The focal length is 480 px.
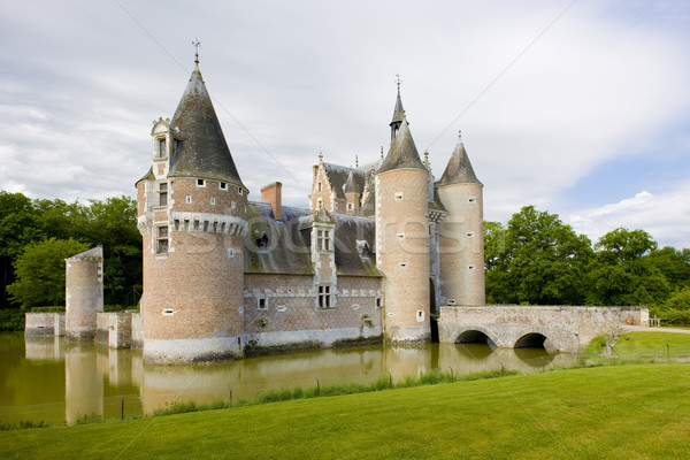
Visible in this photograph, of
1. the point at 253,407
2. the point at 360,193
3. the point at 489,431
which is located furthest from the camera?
the point at 360,193

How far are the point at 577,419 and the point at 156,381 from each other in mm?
14277

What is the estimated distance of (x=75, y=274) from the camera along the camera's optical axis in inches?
1170

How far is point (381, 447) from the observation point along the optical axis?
681 cm

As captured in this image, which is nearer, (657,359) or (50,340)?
(657,359)

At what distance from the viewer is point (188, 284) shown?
1998 cm

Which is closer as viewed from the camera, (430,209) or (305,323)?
(305,323)

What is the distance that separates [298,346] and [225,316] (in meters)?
5.00

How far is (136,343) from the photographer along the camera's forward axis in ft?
82.1

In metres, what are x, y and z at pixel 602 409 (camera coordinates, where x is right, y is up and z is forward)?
(4.42, -3.10, 8.30)

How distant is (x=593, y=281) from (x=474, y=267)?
10738mm

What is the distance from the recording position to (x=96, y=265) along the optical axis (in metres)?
30.3

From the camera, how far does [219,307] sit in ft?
67.2

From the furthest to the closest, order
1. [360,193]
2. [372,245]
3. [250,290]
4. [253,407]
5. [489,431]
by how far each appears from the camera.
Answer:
[360,193] → [372,245] → [250,290] → [253,407] → [489,431]

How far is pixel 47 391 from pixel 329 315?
13338 mm

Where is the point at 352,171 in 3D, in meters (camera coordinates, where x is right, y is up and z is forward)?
(0.63, 4.88, 40.53)

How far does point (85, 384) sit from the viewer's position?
56.4 ft

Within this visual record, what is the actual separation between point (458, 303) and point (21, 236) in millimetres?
36015

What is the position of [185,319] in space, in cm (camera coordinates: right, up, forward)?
(-655, -367, 1984)

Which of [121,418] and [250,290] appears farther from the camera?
[250,290]

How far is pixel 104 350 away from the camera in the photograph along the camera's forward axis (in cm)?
2597

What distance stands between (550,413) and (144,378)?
14.6 meters

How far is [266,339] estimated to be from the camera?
2316cm
